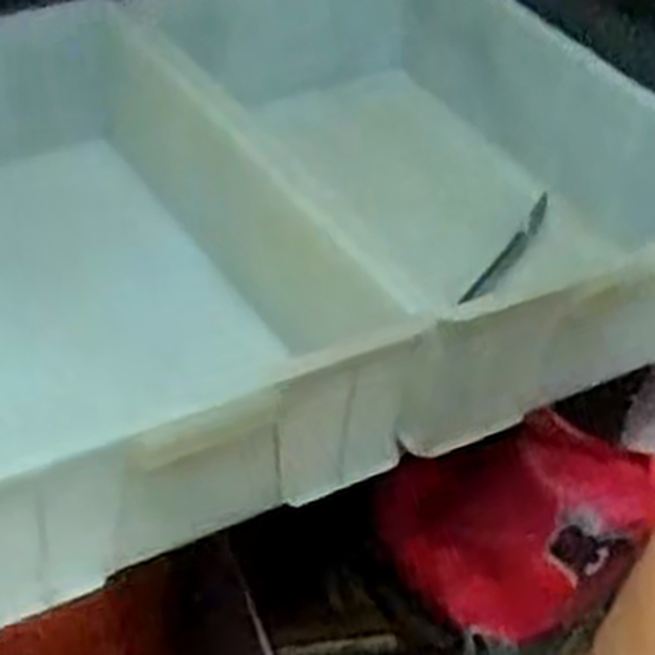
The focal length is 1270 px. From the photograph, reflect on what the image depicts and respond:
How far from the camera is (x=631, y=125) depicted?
1.07 metres

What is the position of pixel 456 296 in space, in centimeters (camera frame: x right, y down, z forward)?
(10.2, -2.5, 101.4)

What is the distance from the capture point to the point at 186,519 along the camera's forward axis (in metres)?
0.82

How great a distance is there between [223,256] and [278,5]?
24.8 centimetres

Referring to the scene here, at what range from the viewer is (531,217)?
1.06 m

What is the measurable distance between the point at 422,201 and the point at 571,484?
0.26 metres

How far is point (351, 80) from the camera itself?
1.14m

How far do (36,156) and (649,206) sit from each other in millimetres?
502

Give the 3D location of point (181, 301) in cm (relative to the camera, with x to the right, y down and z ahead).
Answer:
(-11.6, -2.1, 100.4)

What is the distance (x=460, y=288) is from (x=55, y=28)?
1.309 ft

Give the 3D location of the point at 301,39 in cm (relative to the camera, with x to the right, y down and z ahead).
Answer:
(-2.3, -25.7, 112.1)

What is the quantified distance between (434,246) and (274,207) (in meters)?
0.14

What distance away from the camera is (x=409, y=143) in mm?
1102

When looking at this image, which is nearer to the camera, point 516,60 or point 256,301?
point 256,301

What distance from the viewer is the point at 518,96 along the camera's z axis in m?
1.11

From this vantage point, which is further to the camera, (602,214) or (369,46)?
(369,46)

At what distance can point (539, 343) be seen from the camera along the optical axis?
2.893 ft

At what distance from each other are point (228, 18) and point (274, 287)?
0.849 feet

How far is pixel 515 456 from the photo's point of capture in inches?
41.68

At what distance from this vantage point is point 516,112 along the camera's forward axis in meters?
1.10

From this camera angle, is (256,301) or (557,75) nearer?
(256,301)
